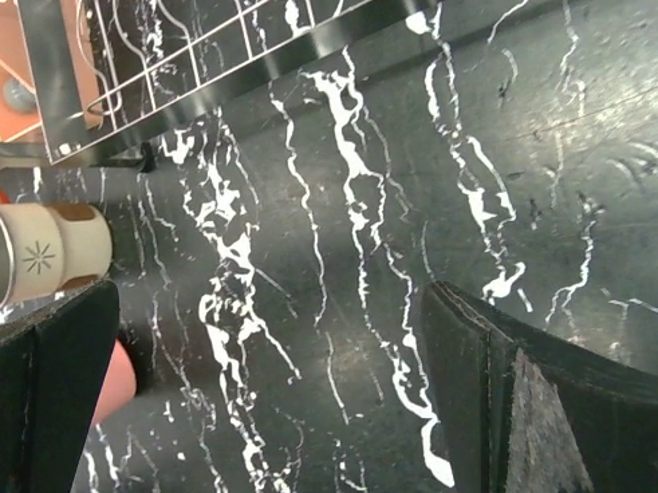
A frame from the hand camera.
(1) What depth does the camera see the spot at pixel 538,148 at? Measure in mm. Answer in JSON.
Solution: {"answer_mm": 236}
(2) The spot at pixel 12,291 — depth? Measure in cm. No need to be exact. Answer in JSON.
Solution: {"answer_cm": 34}
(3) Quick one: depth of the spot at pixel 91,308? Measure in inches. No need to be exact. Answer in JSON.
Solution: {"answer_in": 5}
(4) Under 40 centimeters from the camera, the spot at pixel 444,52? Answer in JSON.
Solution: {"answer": true}
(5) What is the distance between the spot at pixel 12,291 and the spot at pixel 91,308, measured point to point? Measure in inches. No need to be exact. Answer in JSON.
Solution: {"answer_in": 11}
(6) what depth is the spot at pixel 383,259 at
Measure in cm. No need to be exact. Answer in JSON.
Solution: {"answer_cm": 28}
